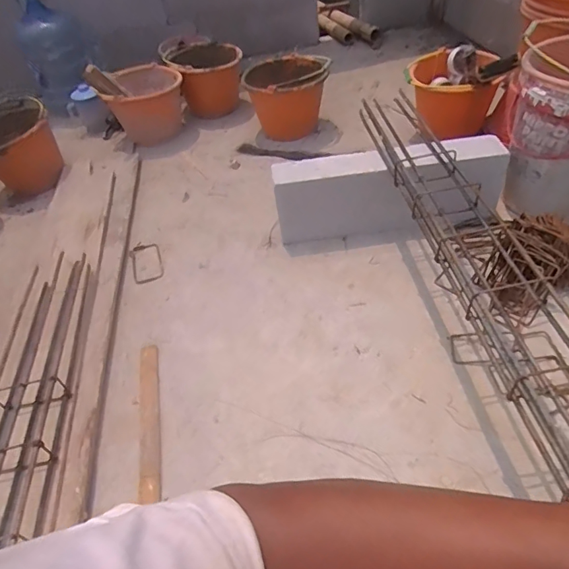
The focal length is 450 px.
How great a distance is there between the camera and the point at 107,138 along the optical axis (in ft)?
6.606

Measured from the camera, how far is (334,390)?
3.242 ft

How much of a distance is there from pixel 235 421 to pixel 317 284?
431 mm

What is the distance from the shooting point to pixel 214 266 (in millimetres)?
1280

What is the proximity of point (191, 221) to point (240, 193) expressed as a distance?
8.13 inches

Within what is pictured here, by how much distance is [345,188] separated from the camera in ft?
4.089

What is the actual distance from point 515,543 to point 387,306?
0.921 meters

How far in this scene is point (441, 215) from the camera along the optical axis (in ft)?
3.382

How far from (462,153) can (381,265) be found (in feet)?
1.214

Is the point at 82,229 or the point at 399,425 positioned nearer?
the point at 399,425

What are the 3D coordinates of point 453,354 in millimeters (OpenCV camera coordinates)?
(378, 156, 1016)

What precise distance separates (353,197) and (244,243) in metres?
0.343

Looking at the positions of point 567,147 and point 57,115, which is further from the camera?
point 57,115

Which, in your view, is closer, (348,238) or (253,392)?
(253,392)

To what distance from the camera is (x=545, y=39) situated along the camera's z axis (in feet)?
3.793

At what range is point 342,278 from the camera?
1.221 metres

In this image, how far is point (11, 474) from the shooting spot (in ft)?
2.887

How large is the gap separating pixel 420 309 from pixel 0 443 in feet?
3.095

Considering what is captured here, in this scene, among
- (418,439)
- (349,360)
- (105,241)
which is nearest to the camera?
(418,439)

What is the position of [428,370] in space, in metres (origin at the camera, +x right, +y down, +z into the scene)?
(0.314, 0.188, 0.988)

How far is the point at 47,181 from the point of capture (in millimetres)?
1835

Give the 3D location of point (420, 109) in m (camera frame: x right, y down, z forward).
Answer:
(0.505, -0.647, 1.681)

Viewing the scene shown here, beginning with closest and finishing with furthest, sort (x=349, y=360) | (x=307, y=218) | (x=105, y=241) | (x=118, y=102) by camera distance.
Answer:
(x=349, y=360)
(x=307, y=218)
(x=105, y=241)
(x=118, y=102)
